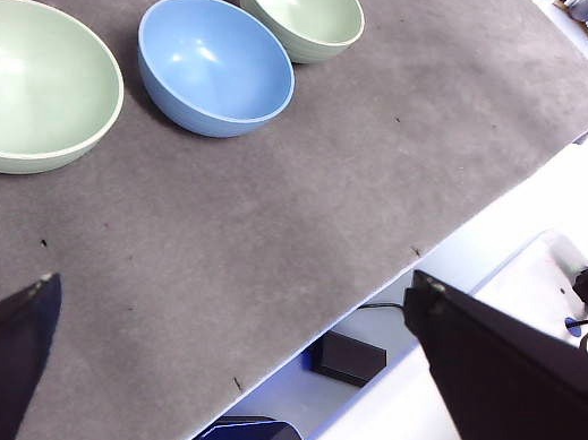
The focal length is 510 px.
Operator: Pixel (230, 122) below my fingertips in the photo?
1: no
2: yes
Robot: 1: no
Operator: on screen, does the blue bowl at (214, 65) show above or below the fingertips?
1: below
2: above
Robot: 2: above
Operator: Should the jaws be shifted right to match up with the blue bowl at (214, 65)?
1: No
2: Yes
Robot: 1: No
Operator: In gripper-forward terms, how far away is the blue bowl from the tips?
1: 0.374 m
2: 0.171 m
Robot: 1: 0.374 m
